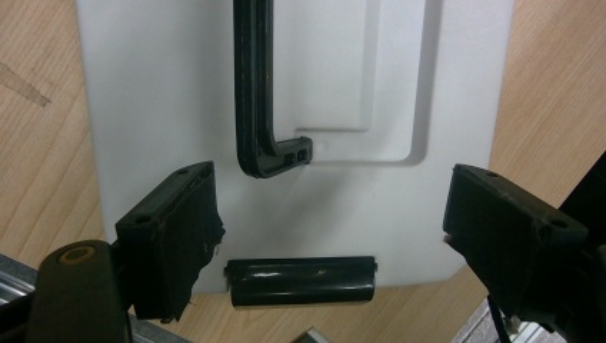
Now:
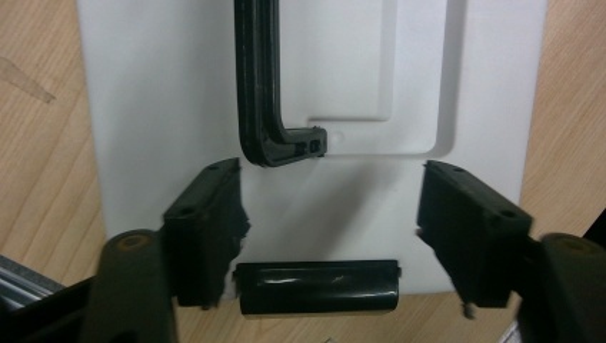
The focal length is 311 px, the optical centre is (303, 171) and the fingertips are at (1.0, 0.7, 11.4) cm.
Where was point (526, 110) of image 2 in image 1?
[490, 124]
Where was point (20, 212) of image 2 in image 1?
[16, 211]
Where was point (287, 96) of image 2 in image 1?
[278, 107]
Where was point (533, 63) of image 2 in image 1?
[498, 80]
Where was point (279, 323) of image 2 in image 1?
[266, 313]
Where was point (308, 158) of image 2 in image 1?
[295, 167]
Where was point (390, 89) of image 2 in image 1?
[371, 102]
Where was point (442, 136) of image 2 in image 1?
[416, 145]
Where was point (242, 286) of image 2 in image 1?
[232, 281]
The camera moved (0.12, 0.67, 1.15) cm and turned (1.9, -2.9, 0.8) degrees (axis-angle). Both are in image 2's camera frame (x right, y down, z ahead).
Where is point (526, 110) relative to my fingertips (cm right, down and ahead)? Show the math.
In image 1: (490, 124)
Lens distortion: small
Corrected for the turn = (490, 124) rotated by (-1.9, 2.9, -0.8) degrees = (511, 130)
Disparity in y = 130 − 110 = 20 px
Pixels from centre = 130 − 171 = -41 px
Depth = (focal length × move down − pixels from centre × move ahead) ÷ disparity = (311 × 0.67 − (-41) × 1.15) ÷ 20 = (208.37 − (-47.15)) ÷ 20 = 255.52 ÷ 20 = 12.8 cm
Right of the camera = (x − centre x) × depth ÷ focal length = (526 − 303) × 12.8 ÷ 311 = 9.2 cm
Down from the camera = (y − centre y) × depth ÷ focal length = (110 − 171) × 12.8 ÷ 311 = -2.5 cm
Offset = (right, down, depth) − fingertips = (9.2, -2.5, 12.8) − (1.0, 0.7, 11.4) = (8.2, -3.2, 1.4) cm
If I closed now, would that point be between the fingertips? no
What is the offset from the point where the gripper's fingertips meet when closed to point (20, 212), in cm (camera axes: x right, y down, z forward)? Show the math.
In image 1: (16, 211)
Lens distortion: small
Corrected for the turn = (16, 211) rotated by (-1.9, 2.9, -0.8) degrees = (43, 223)
Disparity in x = 43 − 20 = 23 px
Pixels from centre = 43 − 303 = -260 px
Depth = (focal length × move right − pixels from centre × move ahead) ÷ disparity = (311 × 0.12 − (-260) × 1.15) ÷ 23 = (37.32 − (-299)) ÷ 23 = 336.32 ÷ 23 = 14.6 cm
Right of the camera = (x − centre x) × depth ÷ focal length = (20 − 303) × 14.6 ÷ 311 = -13.3 cm
Down from the camera = (y − centre y) × depth ÷ focal length = (212 − 171) × 14.6 ÷ 311 = 1.9 cm
Offset = (right, down, depth) − fingertips = (-13.3, 1.9, 14.6) − (1.0, 0.7, 11.4) = (-14.3, 1.2, 3.2) cm
If I closed now, would that point be between the fingertips? no
